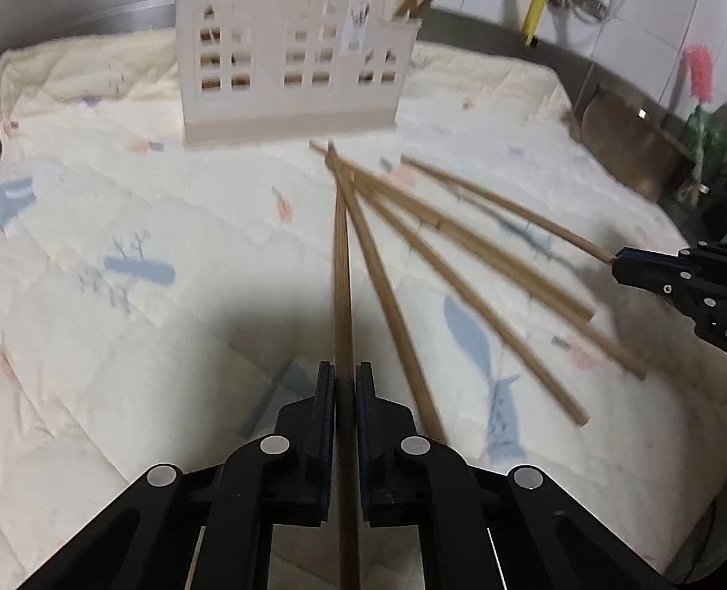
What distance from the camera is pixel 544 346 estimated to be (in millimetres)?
185

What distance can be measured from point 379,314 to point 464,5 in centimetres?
43.5

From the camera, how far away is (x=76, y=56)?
195 millimetres

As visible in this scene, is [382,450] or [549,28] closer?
[382,450]

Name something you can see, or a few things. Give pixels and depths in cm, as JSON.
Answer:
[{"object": "cream utensil holder", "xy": [295, 70], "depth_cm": 22.8}, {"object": "desk", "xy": [117, 13], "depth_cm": 19.9}, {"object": "quilted mat", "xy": [63, 230], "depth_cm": 17.2}]

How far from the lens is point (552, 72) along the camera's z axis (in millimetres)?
443

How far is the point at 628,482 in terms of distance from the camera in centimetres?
13.7

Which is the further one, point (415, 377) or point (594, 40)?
point (594, 40)

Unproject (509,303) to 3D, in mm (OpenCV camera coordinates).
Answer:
(85, 5, 201)

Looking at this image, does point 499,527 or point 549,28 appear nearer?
point 499,527

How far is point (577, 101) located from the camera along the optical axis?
0.517 metres

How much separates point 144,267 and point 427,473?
0.173 metres

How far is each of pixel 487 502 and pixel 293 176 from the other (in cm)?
22.9

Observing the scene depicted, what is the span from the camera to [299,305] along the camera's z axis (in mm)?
177

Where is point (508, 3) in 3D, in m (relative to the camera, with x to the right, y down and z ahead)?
(0.210, -0.401, 0.358)

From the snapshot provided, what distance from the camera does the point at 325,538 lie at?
0.368 feet

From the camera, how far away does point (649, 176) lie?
335mm

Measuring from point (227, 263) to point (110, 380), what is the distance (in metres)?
0.086
